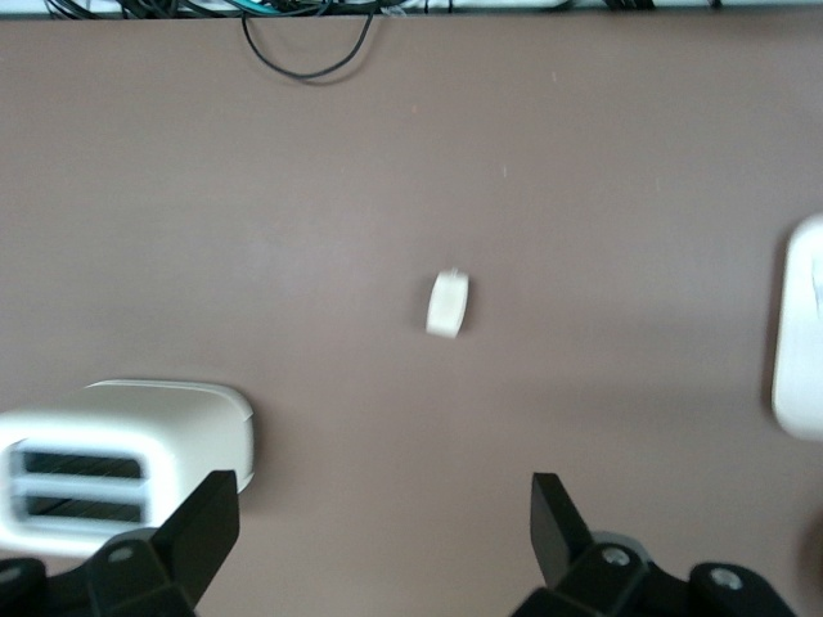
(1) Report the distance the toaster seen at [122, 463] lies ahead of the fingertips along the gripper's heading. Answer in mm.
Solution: 289 millimeters
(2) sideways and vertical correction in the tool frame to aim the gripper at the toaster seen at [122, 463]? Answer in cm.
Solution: Left 26.3 centimeters and down 10.3 centimeters
